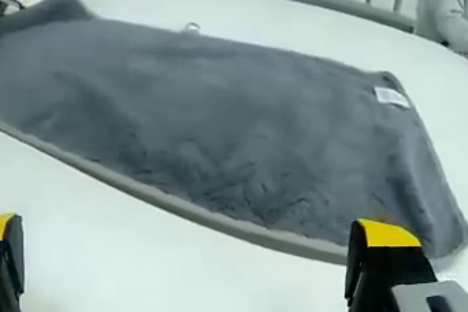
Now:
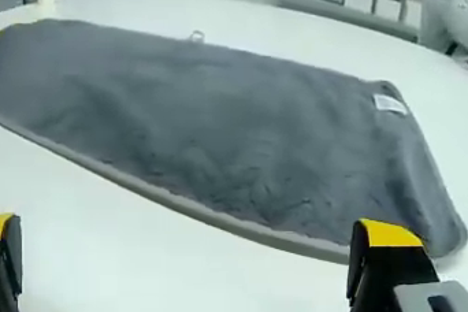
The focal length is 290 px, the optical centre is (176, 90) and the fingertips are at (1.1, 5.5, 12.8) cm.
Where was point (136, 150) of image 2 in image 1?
[126, 148]
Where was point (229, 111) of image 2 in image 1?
[224, 106]
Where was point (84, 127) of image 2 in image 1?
[72, 125]
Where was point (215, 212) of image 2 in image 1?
[208, 212]
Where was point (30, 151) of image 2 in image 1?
[17, 149]
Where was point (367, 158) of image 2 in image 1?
[367, 153]
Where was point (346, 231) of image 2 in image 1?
[345, 231]
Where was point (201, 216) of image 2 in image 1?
[193, 216]
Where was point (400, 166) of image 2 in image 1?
[401, 162]
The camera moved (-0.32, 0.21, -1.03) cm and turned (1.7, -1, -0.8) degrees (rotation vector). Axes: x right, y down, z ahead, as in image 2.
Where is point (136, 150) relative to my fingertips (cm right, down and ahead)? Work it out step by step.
In image 1: (126, 148)
Lens distortion: small
With the camera's turn undone = (126, 148) rotated by (-1.7, 1, 0.8) degrees = (130, 156)
Parallax in x = 130 - 136 = -6 px, too small to triangulate
Depth ≈ 22.5 cm
Right of the camera ≈ -3.2 cm
Down from the camera ≈ 4.8 cm
Offset = (right, down, depth) - fingertips = (-3.2, 4.8, 22.5) - (1.1, 5.5, 12.8) = (-4.3, -0.7, 9.7) cm
If I closed now, would that point be between the fingertips? no
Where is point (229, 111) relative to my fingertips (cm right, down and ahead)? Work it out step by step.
In image 1: (224, 106)
Lens distortion: small
With the camera's turn undone = (224, 106) rotated by (-1.7, 1, 0.8) degrees = (229, 115)
Parallax in y = 115 - 111 = 4 px, too small to triangulate
Depth ≈ 28.7 cm
Right of the camera = (x - centre x) · depth / focal length = (229 - 176) · 28.7 / 290 = 5.2 cm
Down from the camera = (y - centre y) · depth / focal length = (111 - 90) · 28.7 / 290 = 2.1 cm
Offset = (right, down, depth) - fingertips = (5.2, 2.1, 28.7) - (1.1, 5.5, 12.8) = (4.1, -3.4, 15.9) cm
If I closed now, would that point be between the fingertips? no
